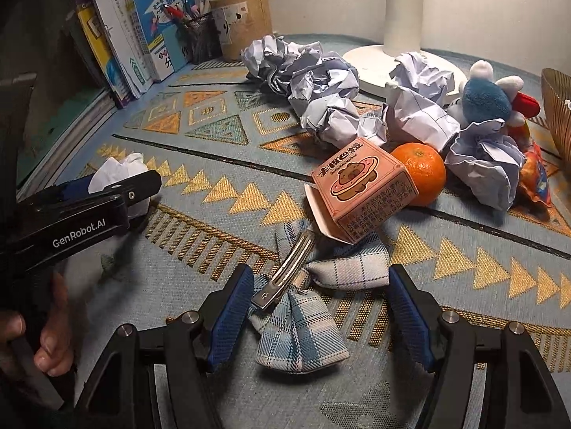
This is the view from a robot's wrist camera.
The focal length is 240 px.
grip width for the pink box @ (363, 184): 1.9 in
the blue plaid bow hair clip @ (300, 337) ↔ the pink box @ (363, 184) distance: 2.9 in
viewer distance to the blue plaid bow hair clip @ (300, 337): 3.6 in
